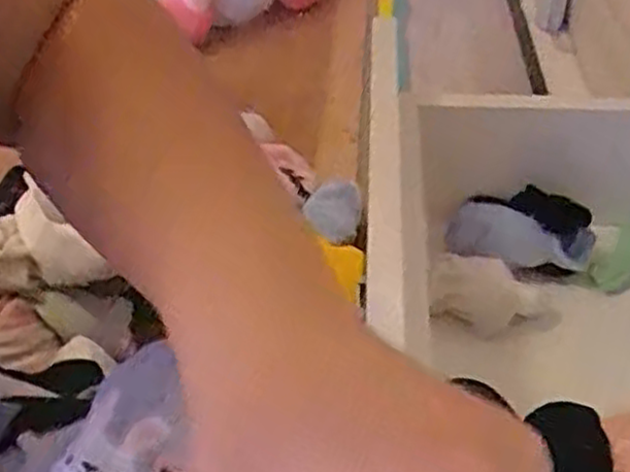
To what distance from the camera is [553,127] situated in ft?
2.364

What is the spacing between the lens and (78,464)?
242mm

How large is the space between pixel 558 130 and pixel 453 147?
0.153 meters

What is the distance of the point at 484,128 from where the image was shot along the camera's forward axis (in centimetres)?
79.9

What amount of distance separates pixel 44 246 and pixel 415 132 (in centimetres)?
41.2

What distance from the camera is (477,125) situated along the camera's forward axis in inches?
31.37

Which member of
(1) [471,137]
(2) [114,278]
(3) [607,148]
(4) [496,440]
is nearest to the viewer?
(4) [496,440]

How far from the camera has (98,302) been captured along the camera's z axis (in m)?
0.570

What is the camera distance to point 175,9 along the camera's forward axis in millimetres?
1011

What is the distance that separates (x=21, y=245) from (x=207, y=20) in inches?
20.45

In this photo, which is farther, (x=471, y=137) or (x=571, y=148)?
(x=471, y=137)

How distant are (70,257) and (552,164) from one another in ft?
1.550

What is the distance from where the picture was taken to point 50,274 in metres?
0.574

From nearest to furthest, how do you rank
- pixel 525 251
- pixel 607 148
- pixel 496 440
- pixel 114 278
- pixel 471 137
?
pixel 496 440
pixel 114 278
pixel 525 251
pixel 607 148
pixel 471 137

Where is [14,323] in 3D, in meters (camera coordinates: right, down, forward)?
(-0.219, 0.063, 0.587)

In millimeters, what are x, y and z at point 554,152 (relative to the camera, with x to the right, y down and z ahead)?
(234, -82, 757)

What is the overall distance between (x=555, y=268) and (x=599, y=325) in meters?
0.058

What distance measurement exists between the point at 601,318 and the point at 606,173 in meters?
0.196

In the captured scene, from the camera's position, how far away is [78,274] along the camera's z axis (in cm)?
56.8

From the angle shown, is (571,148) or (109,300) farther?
(571,148)

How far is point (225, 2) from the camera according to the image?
3.165ft

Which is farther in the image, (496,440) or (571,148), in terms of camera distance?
(571,148)

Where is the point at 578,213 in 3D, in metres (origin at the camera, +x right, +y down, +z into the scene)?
(0.198, -0.017, 0.581)
